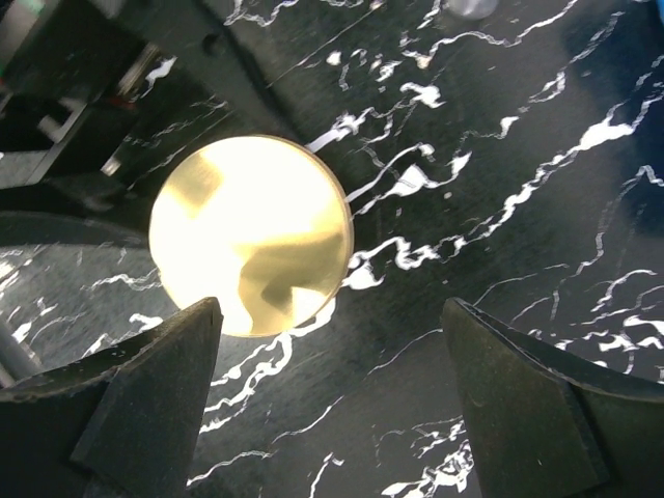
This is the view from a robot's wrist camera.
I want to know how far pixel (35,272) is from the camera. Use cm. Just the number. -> 24.6
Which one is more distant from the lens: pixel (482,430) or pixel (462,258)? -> pixel (462,258)
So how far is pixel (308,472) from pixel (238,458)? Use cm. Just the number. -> 4.6
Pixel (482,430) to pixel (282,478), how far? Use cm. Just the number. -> 19.2
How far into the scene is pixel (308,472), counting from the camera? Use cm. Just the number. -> 25.7
